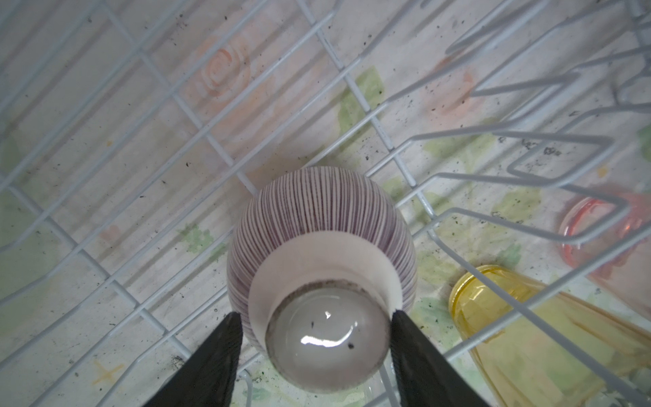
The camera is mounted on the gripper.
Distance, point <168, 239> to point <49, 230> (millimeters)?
~83 mm

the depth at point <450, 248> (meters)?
The depth is 0.176 m.

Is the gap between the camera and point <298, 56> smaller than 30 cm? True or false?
true

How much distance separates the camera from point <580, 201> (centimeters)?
The depth is 17.2 cm.

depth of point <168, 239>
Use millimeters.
Roughly 167 mm from the viewpoint.

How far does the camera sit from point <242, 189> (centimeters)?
It's about 16.1 cm away.

